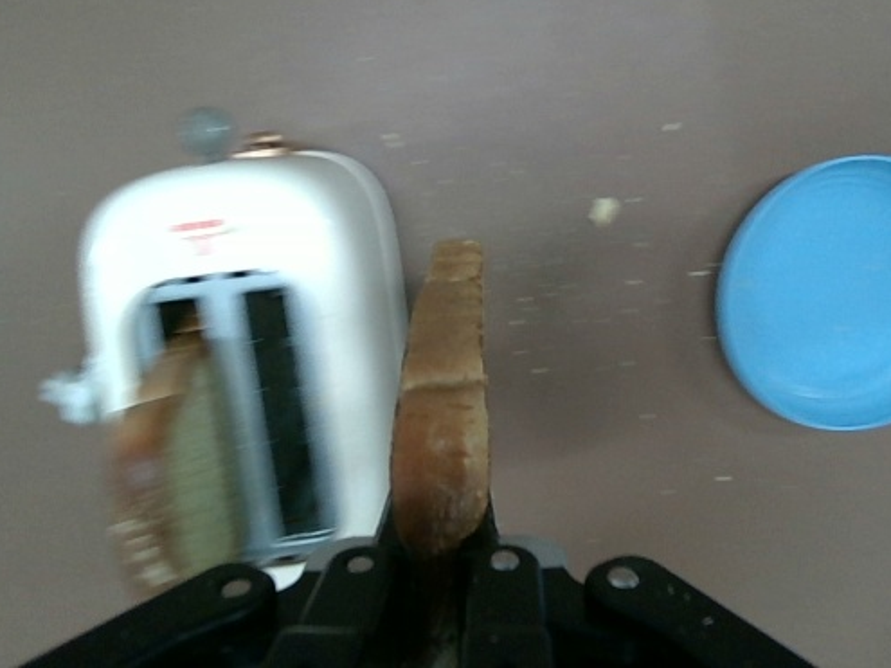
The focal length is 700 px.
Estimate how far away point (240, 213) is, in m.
0.321
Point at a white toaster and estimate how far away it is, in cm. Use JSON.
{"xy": [337, 272], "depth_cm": 33.3}
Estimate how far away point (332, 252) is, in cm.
33.2
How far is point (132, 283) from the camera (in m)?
0.320
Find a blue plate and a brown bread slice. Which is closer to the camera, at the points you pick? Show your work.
Blue plate: at (855, 290), depth ≈ 50.7 cm
Brown bread slice: at (443, 391), depth ≈ 13.2 cm
Compare the depths: 13.2 < 50.7
Closer to the camera: brown bread slice
